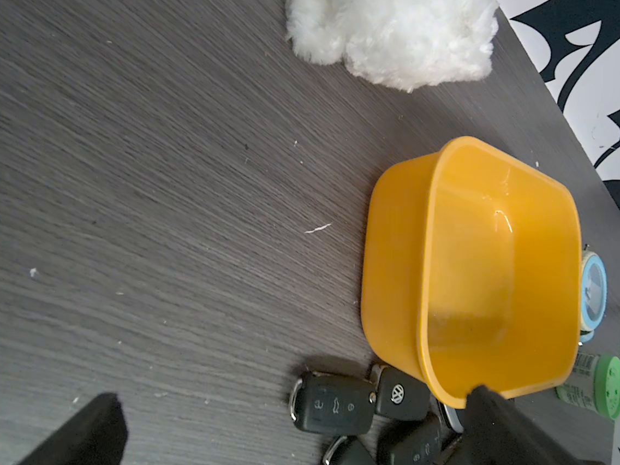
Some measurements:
Question: the depth at the storage box at <489, 278>?
Answer: Around 38.0 cm

Question: Less than 8 cm between the lens and pixel <16, 445>? (Y/N)
Answer: N

Question: Which object has the greater depth, pixel <582, 387> or pixel <153, 7>?
Answer: Pixel <582, 387>

Question: how about pixel <209, 260>, is it farther than 28 cm from the camera
(Y/N)
Answer: N

Question: Using depth, how far is pixel <582, 387> from the storage box at <489, 278>?
Answer: Around 20.4 cm

Question: How far off is pixel <364, 437> from whoever took this picture?
Answer: Around 28.1 cm

Question: What margin of depth does pixel <537, 370> have over pixel <228, 4>?
Answer: Around 11.5 cm

